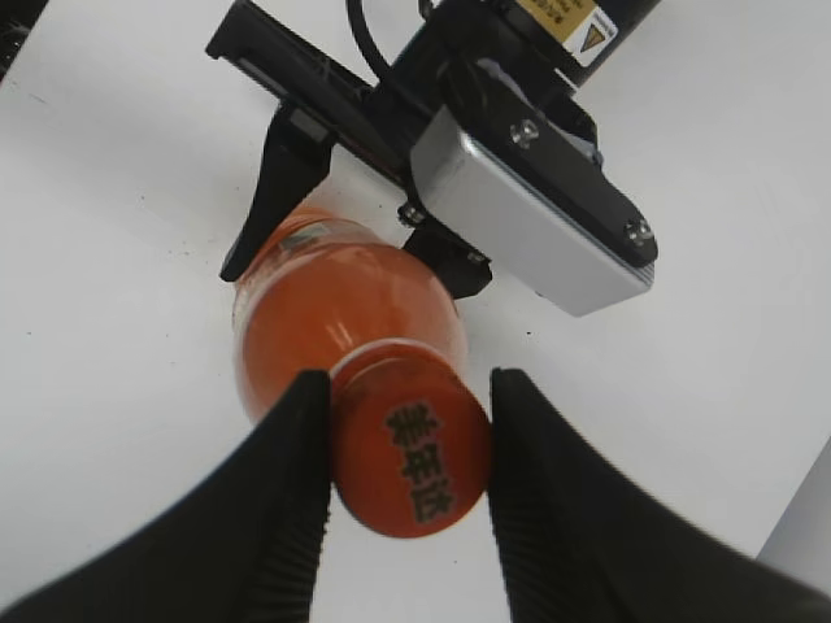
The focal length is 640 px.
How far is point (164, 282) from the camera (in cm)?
32.3
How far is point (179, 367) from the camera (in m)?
0.333
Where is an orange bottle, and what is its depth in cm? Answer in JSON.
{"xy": [333, 299], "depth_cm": 14.8}
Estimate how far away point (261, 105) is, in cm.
32.1
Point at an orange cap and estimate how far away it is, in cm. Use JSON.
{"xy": [410, 431], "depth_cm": 10.8}
